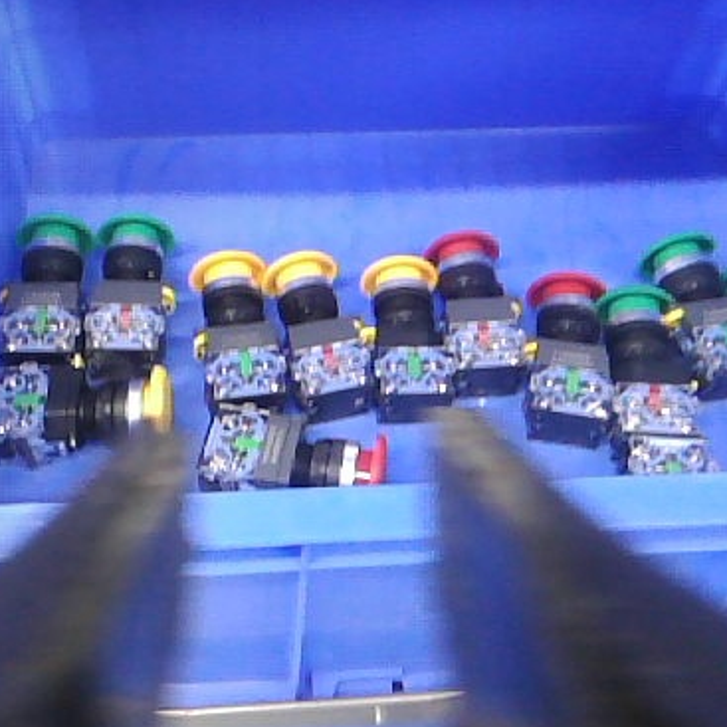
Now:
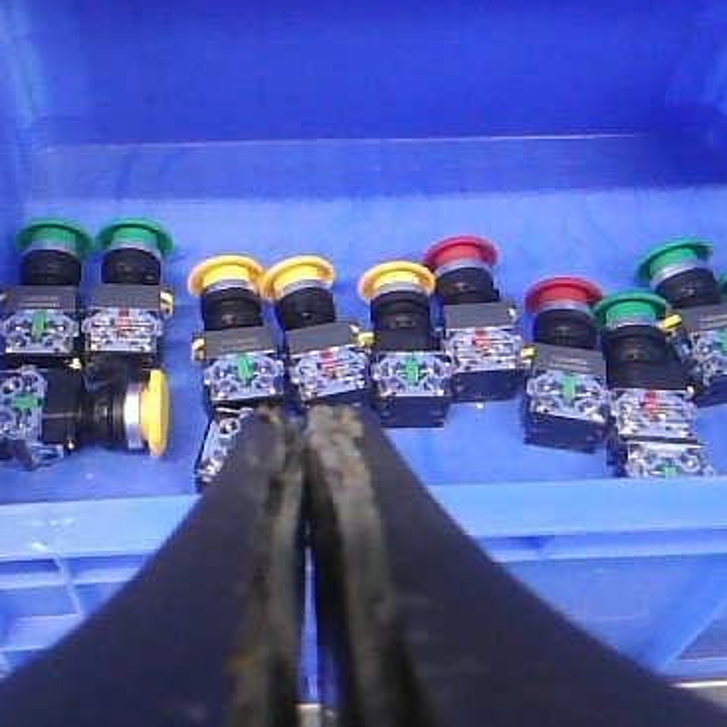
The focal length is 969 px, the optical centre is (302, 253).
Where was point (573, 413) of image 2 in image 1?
[576, 408]
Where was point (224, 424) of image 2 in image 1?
[227, 421]
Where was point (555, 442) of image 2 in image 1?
[558, 438]
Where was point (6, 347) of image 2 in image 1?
[8, 344]
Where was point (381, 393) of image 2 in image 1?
[383, 389]
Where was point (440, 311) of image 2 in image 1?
[443, 307]
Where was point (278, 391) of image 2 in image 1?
[280, 387]
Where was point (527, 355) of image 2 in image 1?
[530, 350]
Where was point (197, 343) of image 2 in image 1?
[199, 339]
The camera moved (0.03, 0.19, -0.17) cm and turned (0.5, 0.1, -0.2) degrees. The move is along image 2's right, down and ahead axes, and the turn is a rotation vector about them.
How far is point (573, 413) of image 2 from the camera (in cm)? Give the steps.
Same point in image 1: (576, 408)
Lens distortion: small
Corrected for the turn = (576, 408) rotated by (-0.5, -0.1, 0.2) degrees = (574, 418)
Parallax in y = 418 - 413 = 5 px, too small to triangulate
Depth ≈ 42.7 cm
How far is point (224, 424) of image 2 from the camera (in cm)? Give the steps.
Same point in image 1: (227, 421)
Lens distortion: small
Corrected for the turn = (227, 421) rotated by (-0.5, -0.1, 0.2) degrees = (225, 429)
Parallax in y = 429 - 424 = 5 px, too small to triangulate
Depth ≈ 41.9 cm
